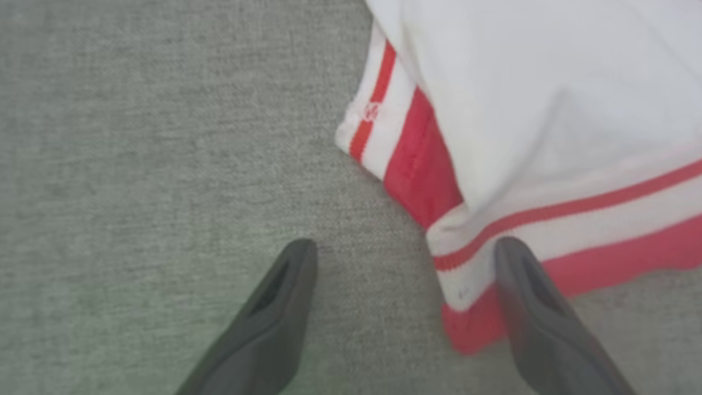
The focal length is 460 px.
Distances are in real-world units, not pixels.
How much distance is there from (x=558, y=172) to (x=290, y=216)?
6.7 centimetres

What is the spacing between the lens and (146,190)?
0.401 feet

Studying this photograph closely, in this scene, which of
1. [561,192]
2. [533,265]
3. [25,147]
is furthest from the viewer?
[25,147]

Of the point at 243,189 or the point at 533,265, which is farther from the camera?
the point at 243,189

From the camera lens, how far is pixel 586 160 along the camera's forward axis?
0.347 ft

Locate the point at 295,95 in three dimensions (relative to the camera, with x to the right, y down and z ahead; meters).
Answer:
(-0.014, -0.027, 0.127)

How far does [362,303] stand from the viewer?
0.110 meters

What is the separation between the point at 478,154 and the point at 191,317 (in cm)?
7.8

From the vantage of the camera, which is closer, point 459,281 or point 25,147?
point 459,281

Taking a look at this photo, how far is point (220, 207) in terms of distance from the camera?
11.9 centimetres

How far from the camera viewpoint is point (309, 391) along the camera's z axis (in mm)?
106

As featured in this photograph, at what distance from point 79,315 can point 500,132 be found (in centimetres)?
10.8

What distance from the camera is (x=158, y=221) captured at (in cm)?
11.9

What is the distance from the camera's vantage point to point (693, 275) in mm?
105

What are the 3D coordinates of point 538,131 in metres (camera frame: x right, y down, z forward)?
(0.045, -0.016, 0.105)

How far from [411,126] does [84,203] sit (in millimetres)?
83

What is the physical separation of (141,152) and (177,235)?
25mm

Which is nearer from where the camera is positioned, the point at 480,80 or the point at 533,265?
the point at 533,265

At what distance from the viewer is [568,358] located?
2.64 inches

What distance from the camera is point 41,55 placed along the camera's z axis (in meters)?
0.138

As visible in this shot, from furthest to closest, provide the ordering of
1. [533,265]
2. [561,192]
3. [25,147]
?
[25,147], [561,192], [533,265]

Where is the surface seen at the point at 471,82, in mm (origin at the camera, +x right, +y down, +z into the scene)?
(30, -29, 113)

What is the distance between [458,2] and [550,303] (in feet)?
0.273
